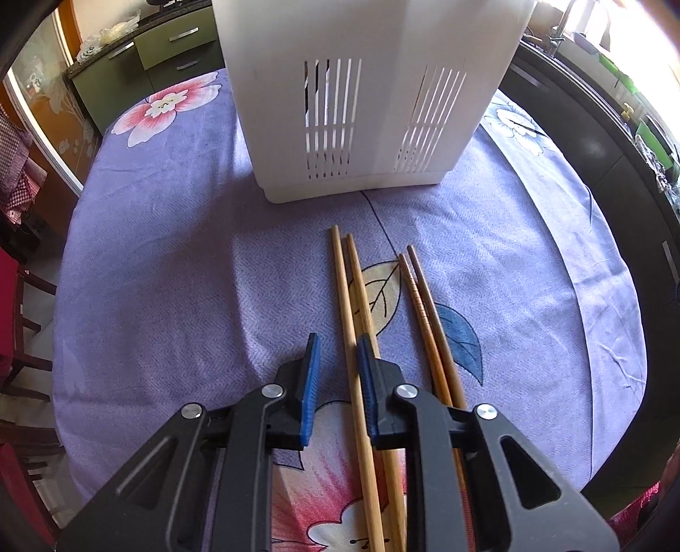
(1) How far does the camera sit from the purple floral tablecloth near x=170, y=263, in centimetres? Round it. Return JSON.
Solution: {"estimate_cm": 14}
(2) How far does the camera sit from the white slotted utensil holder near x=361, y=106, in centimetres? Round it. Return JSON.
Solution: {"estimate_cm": 10}
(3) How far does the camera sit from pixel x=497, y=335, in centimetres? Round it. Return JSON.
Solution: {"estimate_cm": 14}
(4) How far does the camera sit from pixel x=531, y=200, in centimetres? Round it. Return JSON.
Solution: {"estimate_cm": 18}
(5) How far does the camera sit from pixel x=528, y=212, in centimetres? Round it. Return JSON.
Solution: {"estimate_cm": 18}
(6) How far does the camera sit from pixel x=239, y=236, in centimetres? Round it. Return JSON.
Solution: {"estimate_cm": 15}
